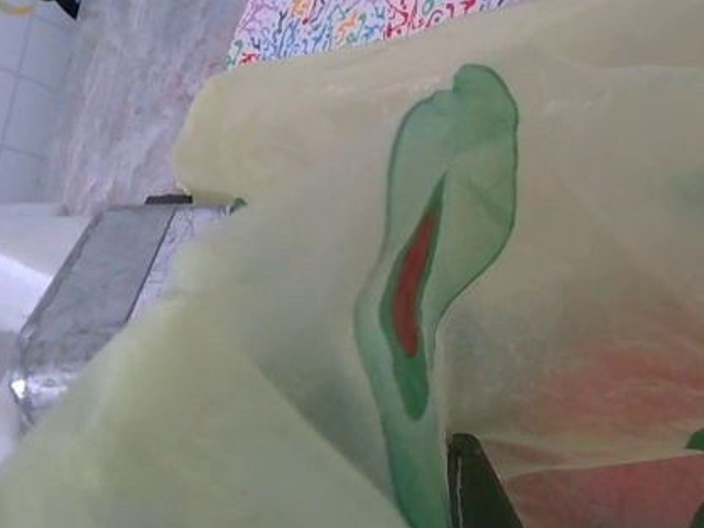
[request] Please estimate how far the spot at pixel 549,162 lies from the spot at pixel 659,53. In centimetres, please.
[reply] About 5.1 centimetres.
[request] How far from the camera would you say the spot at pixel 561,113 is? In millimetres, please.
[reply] I'd say 165 millimetres.
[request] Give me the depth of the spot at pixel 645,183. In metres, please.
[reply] 0.157 metres, roughly.
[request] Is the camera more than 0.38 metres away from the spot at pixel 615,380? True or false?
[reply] False.
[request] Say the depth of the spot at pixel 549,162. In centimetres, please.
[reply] It's roughly 16.2 centimetres from the lens.
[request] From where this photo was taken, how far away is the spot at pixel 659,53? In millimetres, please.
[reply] The depth is 174 millimetres.
